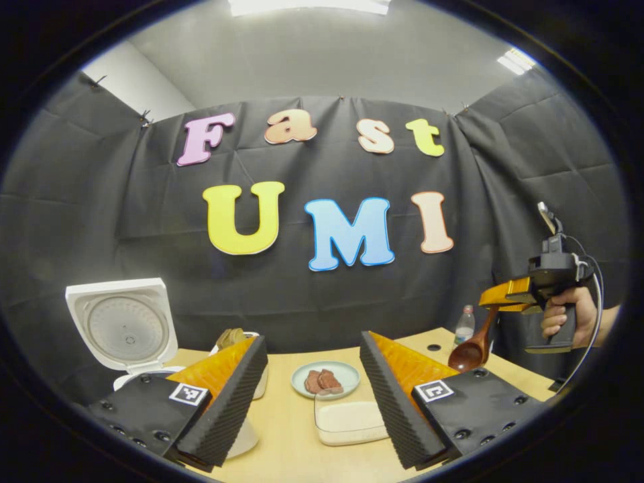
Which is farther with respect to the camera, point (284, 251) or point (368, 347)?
point (284, 251)

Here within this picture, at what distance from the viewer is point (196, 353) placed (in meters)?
0.722

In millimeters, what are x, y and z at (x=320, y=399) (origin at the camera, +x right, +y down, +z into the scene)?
(4, 491, 436)

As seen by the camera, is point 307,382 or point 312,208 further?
point 312,208

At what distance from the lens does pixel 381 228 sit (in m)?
0.873

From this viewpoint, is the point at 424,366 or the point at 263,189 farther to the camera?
the point at 263,189

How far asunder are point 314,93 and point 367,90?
61.6 cm

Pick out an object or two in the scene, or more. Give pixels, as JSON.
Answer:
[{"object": "chopstick holder", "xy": [261, 386]}, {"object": "table", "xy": [294, 449]}, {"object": "rice cooker", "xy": [122, 327]}]

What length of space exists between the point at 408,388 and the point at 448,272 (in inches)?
36.03

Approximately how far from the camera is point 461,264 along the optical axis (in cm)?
78.6

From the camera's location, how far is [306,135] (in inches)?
35.35

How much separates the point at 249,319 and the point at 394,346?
83.8cm

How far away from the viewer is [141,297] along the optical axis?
1.072 ft

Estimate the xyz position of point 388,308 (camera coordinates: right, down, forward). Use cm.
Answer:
(29.3, 32.7, 85.9)

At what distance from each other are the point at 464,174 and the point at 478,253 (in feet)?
1.335

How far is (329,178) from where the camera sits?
896mm

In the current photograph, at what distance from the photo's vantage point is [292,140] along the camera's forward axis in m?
0.894

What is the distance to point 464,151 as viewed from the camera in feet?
2.532
